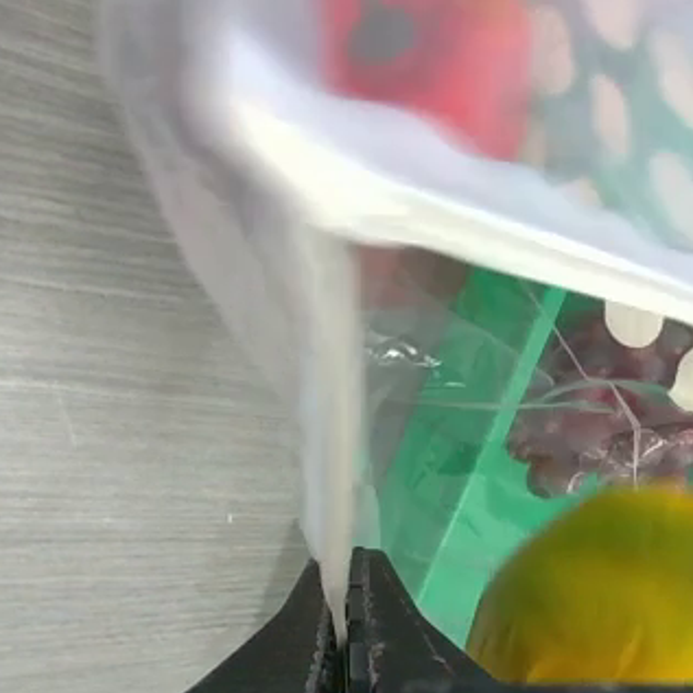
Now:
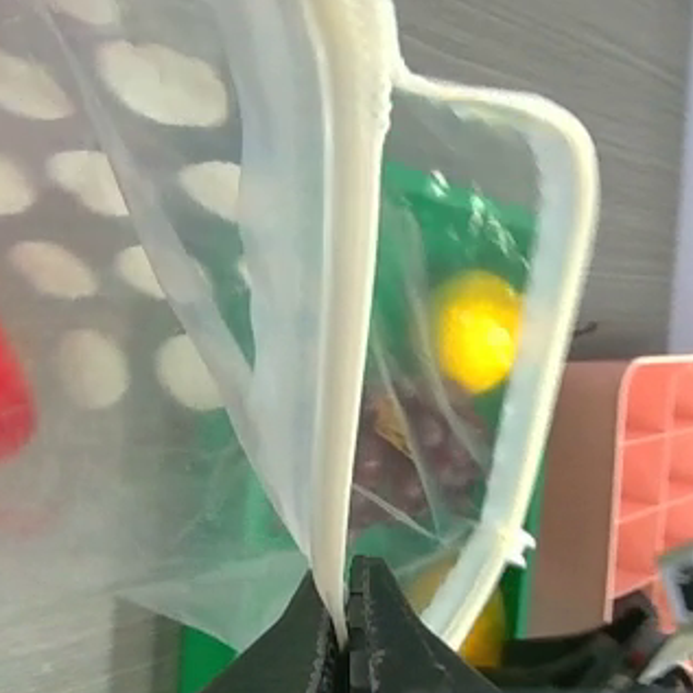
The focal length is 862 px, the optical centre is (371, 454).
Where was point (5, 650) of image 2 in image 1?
[199, 488]
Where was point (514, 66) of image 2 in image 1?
out of view
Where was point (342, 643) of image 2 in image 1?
on the gripper
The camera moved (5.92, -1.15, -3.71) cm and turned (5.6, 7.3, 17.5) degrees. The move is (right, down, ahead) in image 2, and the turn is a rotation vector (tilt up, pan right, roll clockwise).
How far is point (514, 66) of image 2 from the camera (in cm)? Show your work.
Match in image 1: out of view, so can't triangulate
Estimated depth ≈ 58.5 cm
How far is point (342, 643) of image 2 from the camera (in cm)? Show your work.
Match in image 1: it moves with the camera, so can't triangulate
Estimated depth ≈ 10.2 cm
